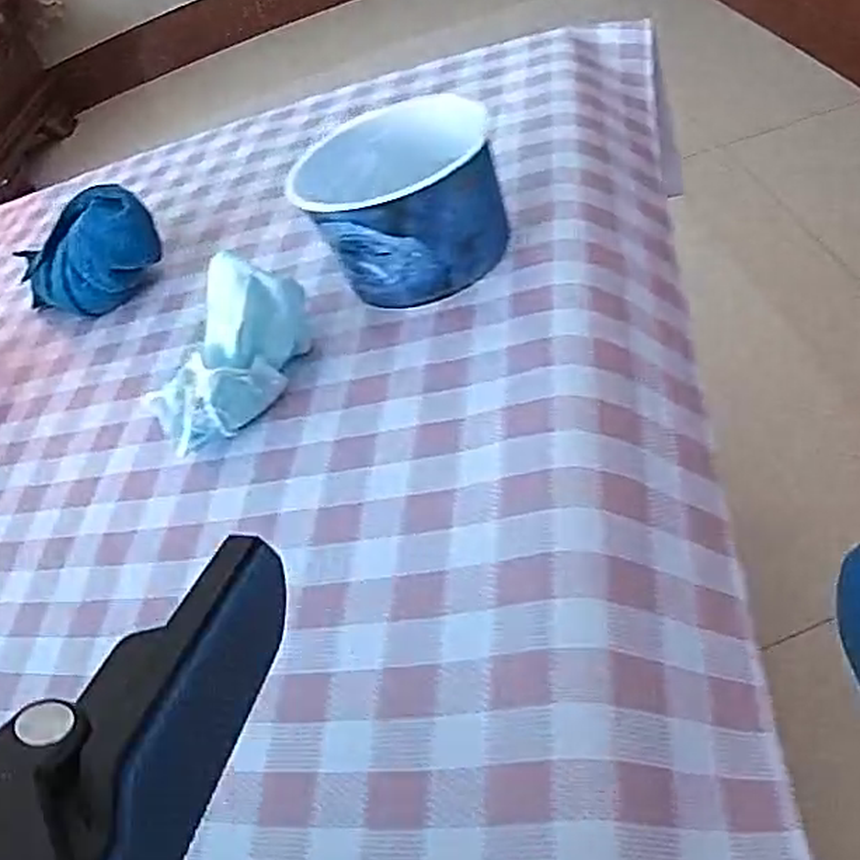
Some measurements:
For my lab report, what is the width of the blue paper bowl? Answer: 6.6 centimetres
